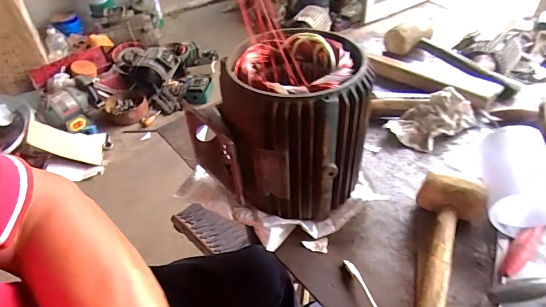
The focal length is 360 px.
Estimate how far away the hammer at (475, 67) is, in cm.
74.2
